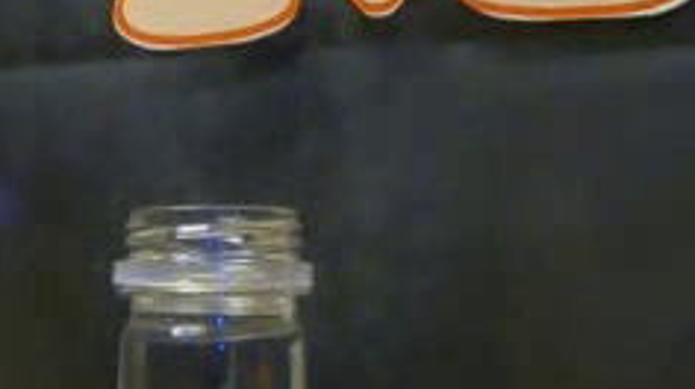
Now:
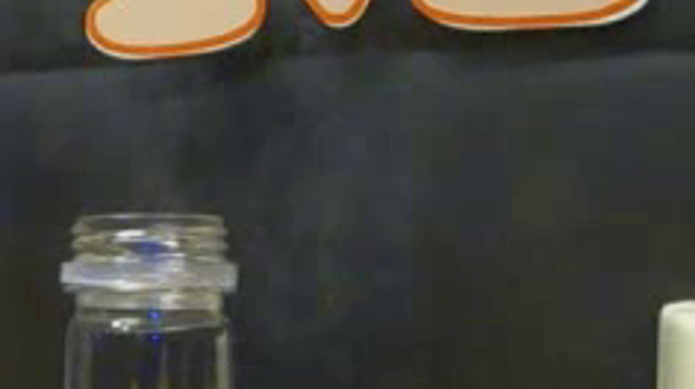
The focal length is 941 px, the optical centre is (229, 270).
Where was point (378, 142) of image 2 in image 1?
[416, 136]
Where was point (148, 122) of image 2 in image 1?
[177, 115]
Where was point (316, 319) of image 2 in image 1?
[351, 320]
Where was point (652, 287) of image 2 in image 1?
out of view
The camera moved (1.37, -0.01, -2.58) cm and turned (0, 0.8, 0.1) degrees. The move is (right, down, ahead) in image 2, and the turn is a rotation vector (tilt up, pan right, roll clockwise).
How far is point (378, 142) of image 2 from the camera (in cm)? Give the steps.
Match in image 1: (416, 136)
Lens distortion: too large to triangulate
Depth ≈ 64.1 cm
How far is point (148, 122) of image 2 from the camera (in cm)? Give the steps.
Match in image 1: (177, 115)
Lens distortion: too large to triangulate
Depth ≈ 69.3 cm
